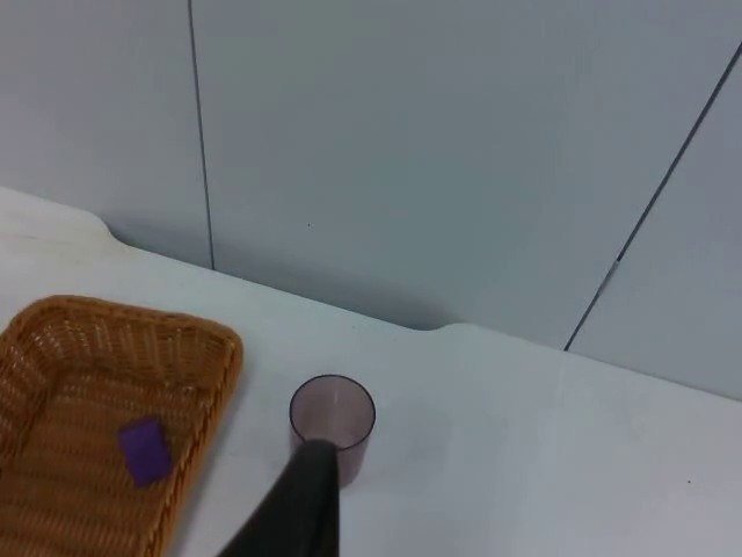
Along its longest axis, the block measures 5.4 centimeters.
